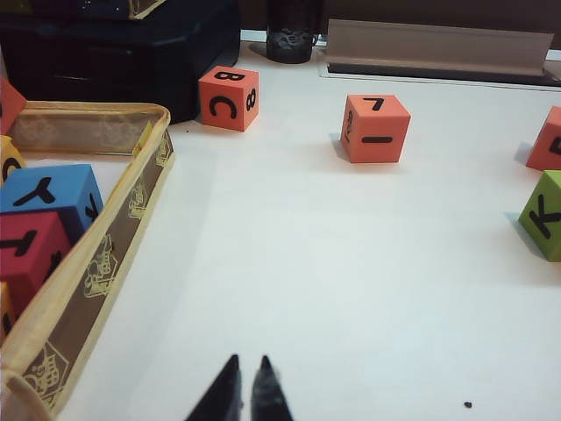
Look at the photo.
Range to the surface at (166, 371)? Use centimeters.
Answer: 21.8 cm
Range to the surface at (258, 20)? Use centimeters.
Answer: 68.5 cm
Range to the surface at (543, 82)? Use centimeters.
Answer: 62.2 cm
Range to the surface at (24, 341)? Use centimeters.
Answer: 17.2 cm
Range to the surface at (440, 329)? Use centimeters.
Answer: 24.9 cm
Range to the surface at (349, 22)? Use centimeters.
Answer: 64.4 cm
